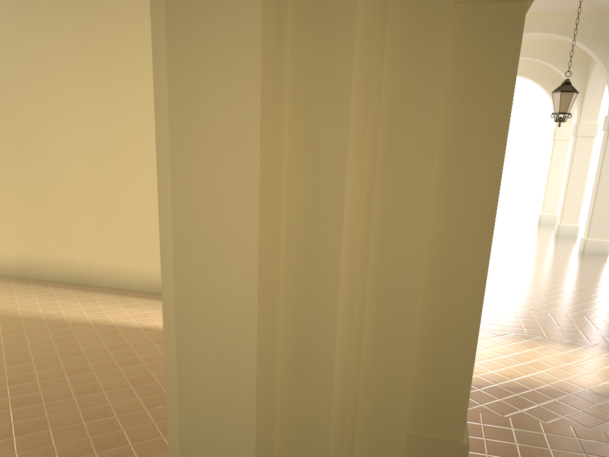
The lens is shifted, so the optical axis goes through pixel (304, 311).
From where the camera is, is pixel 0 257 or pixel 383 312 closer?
pixel 383 312

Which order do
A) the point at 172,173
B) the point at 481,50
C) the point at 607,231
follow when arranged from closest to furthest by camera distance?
the point at 172,173 → the point at 481,50 → the point at 607,231

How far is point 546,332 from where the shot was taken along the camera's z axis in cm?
838

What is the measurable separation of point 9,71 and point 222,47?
950cm

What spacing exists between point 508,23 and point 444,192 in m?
1.11

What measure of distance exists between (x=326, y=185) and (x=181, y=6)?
2.69 ft

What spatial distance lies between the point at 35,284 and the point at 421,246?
9.05 m

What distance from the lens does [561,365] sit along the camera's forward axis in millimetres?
7045

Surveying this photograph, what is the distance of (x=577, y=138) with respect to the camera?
1853cm

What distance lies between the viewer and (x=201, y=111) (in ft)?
6.07

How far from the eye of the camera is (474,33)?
3404 mm

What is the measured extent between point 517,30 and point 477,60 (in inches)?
11.1

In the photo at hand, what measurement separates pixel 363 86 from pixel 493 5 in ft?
5.62

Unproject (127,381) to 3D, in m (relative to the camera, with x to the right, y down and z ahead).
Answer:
(-2.04, 0.80, 6.01)

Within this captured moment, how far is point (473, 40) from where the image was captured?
3.42 meters

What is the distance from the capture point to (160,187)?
2341mm

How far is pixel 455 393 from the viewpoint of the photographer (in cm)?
410

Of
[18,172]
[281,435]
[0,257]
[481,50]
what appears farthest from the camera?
[0,257]

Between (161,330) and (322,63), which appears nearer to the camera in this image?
(322,63)

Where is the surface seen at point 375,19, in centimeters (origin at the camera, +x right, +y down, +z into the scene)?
(33, -136, 244)

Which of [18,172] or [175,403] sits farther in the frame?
[18,172]

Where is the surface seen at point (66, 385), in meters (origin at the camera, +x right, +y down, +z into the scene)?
(-2.67, 0.83, 5.84)

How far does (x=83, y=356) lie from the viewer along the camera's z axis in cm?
664
